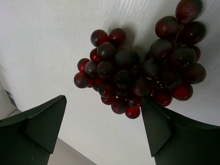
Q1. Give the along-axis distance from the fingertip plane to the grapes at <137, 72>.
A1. Around 1.8 centimetres.

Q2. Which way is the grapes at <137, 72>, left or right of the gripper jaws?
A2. Right.

